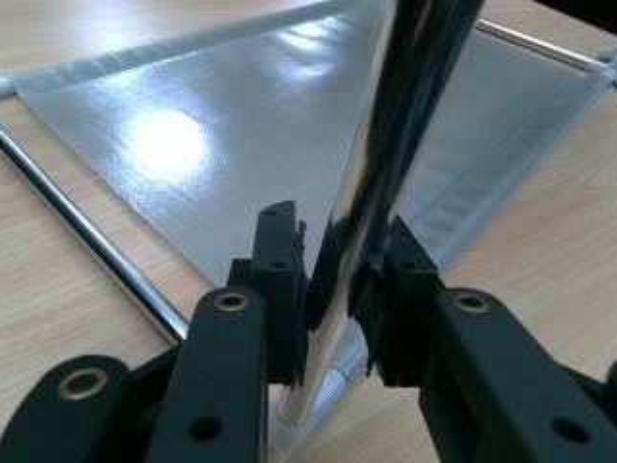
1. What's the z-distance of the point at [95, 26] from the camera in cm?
33.5 cm
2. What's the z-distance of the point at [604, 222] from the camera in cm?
25.8 cm
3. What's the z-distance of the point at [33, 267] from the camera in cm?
16.8 cm
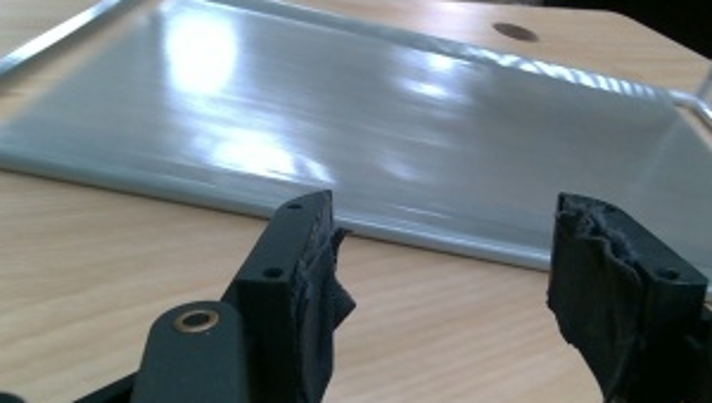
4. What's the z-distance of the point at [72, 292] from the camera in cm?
18.5 cm
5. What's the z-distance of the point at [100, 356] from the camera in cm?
16.7 cm
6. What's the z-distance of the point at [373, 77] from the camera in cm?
37.3 cm
